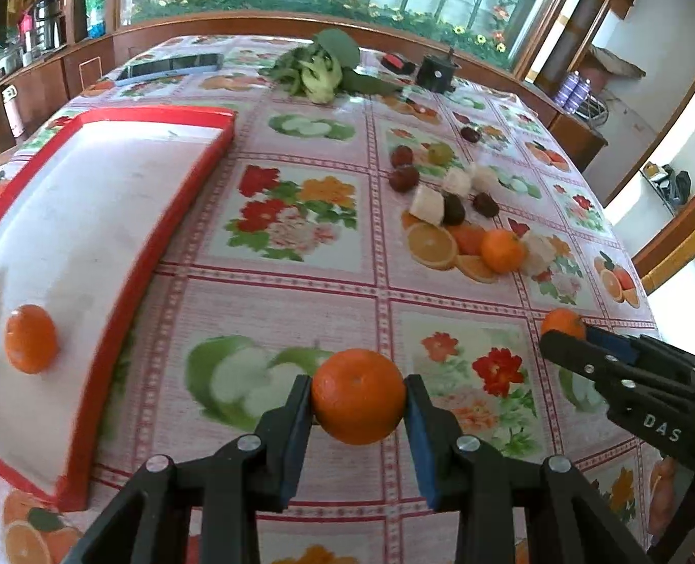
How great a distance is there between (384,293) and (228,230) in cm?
10.7

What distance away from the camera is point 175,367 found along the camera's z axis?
0.14m

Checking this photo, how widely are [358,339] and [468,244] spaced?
12.9 cm

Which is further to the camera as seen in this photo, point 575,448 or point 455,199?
point 455,199

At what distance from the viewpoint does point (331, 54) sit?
0.34 m

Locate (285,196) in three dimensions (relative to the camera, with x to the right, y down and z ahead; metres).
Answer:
(-0.045, -0.062, 0.218)

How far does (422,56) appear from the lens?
3.259 feet

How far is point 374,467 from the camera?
0.424 ft

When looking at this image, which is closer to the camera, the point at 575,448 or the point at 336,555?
the point at 336,555

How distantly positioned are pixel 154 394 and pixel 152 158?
7.74 inches

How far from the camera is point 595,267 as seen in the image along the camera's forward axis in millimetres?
272

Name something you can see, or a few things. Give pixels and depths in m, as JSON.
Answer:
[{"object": "red-rimmed white tray", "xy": [106, 217], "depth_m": 0.172}, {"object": "phone", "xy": [173, 67], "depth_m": 0.323}, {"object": "orange tangerine", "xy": [358, 395], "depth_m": 0.099}]

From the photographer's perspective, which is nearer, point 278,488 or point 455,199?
point 278,488

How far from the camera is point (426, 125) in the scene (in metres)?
0.35

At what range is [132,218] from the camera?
17.6 centimetres

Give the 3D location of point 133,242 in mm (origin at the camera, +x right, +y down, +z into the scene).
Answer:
(-138, -28, 167)

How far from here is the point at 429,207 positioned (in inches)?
8.70

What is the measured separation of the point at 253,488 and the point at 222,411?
7.7cm
